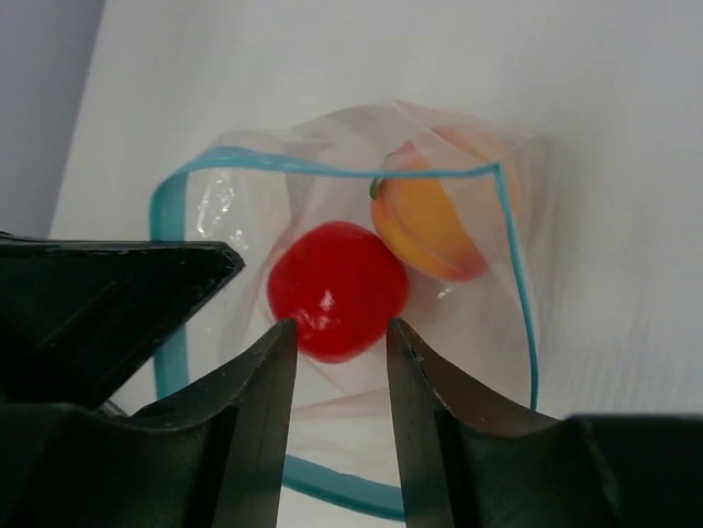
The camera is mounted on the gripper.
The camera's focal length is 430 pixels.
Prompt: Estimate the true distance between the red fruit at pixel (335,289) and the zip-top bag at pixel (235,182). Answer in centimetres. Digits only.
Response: 20.5

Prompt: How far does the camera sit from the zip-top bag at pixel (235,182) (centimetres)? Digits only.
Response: 38.8

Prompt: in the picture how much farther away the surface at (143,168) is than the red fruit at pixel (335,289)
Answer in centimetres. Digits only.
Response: 25.8

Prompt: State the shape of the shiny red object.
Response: Roughly round

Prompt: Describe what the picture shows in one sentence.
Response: A dark gripper is over an open, clear plastic bag with a teal rim, which holds a shiny red round object and a yellow-orange peach-like fruit on a pale surface.

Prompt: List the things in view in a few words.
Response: Clear bag with teal rim, red round object, yellow-orange fruit, black gripper, pale surface

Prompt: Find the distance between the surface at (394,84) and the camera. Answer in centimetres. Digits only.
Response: 30.6

